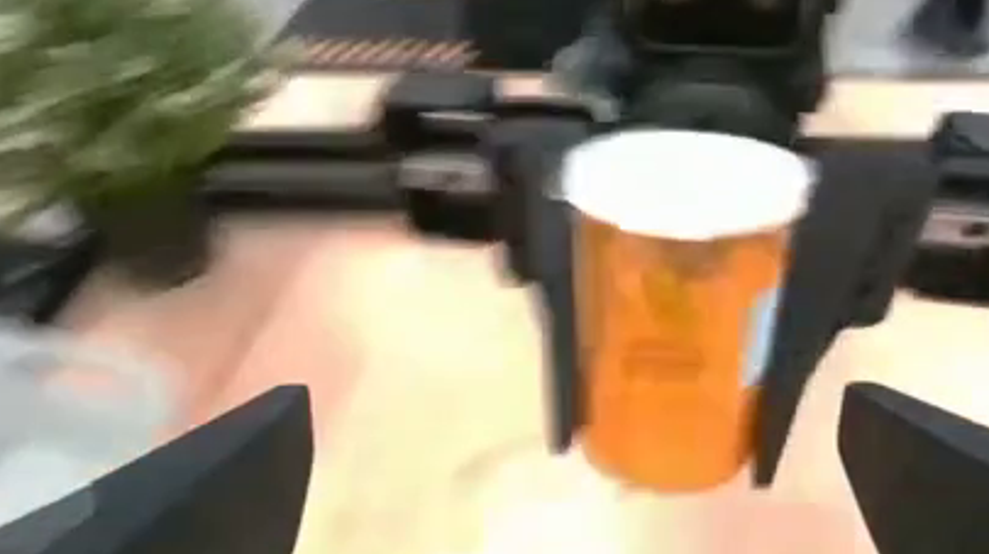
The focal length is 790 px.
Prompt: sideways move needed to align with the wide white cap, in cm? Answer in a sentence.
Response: To be in line with the wide white cap, the fingertips should slide 1.7 cm right.

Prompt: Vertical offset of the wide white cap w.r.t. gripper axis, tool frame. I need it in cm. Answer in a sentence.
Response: In the eye-in-hand camera, the up/down gap between the gripper's aim and the wide white cap is 2.5 cm up.

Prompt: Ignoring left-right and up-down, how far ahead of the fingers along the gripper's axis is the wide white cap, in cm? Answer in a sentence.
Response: To be level with the wide white cap, the gripper must still advance 4.3 cm.

